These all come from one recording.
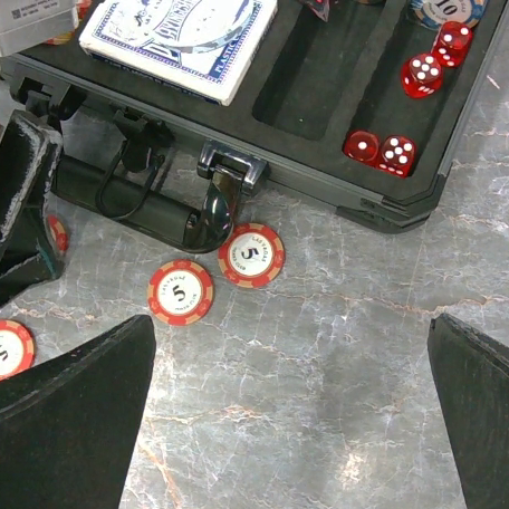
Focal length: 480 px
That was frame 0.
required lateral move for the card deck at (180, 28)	Left.
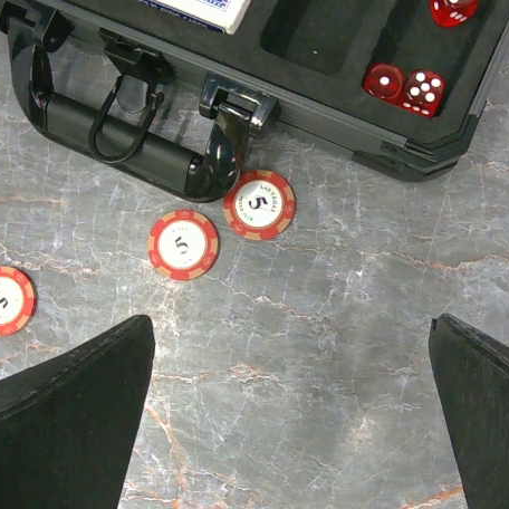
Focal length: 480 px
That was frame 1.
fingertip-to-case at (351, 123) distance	4.4 inches.
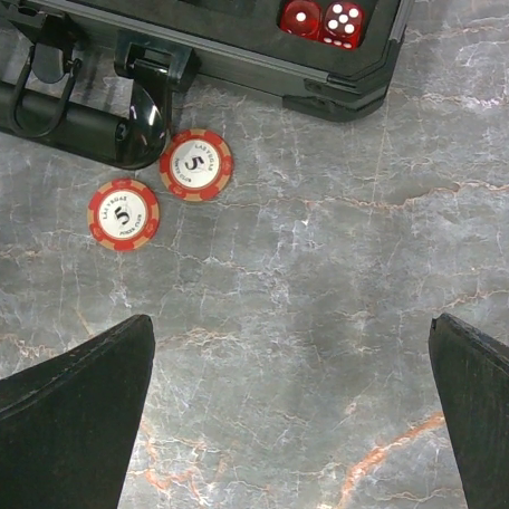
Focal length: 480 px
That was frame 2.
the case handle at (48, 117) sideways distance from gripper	Left: 4.9 inches.
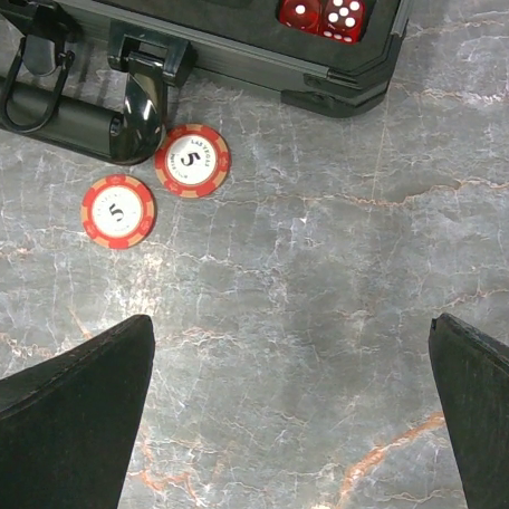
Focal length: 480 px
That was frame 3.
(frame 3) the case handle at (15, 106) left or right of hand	Left.
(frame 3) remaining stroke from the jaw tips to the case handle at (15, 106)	5.2 inches.
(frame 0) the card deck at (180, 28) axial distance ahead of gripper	7.1 inches.
